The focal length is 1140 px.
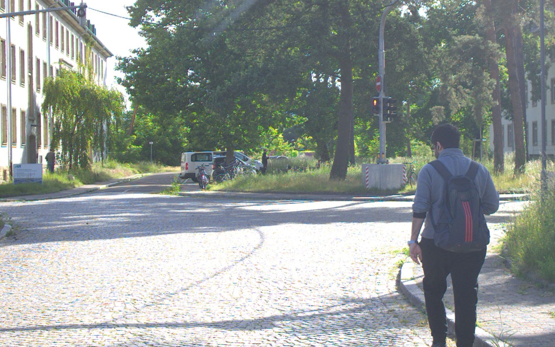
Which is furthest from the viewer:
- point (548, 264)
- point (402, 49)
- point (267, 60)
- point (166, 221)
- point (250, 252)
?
point (267, 60)

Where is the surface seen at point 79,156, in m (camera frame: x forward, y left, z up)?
(72.07, 12.58, 1.07)

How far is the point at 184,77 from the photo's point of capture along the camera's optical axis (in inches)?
2389

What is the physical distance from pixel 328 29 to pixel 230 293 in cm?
3369

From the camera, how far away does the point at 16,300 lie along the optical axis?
486 inches

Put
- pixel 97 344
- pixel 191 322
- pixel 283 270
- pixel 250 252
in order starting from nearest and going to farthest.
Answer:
pixel 97 344
pixel 191 322
pixel 283 270
pixel 250 252

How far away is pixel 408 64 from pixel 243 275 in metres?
30.1

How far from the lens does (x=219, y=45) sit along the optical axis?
57.8 meters

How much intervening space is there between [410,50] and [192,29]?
50.6 ft

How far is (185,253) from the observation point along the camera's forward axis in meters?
17.5

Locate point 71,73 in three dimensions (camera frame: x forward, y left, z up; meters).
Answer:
(72.01, 13.10, 6.27)

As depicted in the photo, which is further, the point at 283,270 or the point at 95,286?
the point at 283,270

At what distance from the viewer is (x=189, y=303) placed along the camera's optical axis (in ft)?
38.4

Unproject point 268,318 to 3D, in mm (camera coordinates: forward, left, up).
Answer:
(10713, 90, -1358)

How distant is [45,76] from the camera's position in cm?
7017

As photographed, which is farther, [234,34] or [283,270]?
[234,34]

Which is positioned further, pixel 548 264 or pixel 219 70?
pixel 219 70

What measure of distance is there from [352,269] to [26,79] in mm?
50416

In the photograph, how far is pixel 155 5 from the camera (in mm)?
59241

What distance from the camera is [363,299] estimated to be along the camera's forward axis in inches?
488

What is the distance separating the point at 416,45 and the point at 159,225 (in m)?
21.4

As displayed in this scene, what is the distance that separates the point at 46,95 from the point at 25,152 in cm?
839

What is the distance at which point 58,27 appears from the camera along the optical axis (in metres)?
75.7
